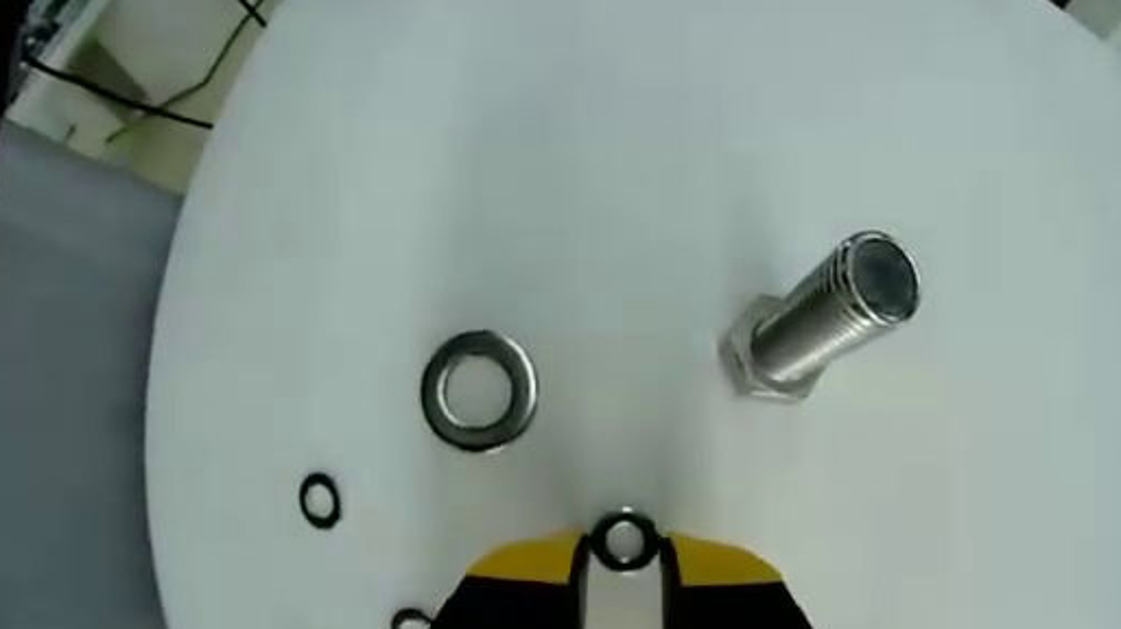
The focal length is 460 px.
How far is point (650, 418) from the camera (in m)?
0.130
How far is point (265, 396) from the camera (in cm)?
13.2
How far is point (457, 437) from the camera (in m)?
0.128
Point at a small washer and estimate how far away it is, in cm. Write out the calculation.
Location: (473, 343)
Edges: (478, 330), (478, 451)
Apparent span = 451 - 330 = 121 px
Real span: about 3.6 cm
Depth = focal length * real span / apparent span = 460 * 3.6 / 121 = 13.7 cm
